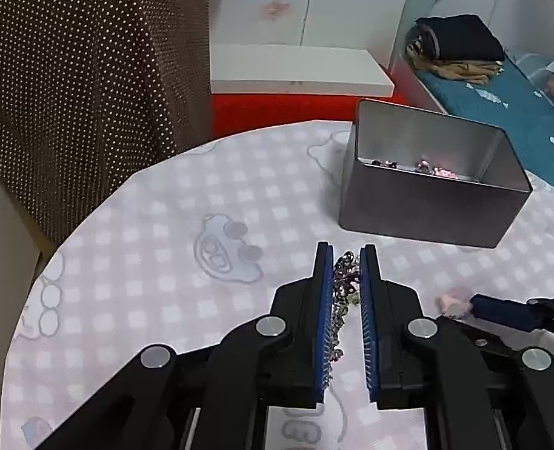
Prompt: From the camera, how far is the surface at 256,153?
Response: 346 millimetres

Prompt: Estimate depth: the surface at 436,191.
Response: 246 millimetres

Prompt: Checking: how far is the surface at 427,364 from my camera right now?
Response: 73 millimetres

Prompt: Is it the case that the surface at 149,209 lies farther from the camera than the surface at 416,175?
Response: Yes

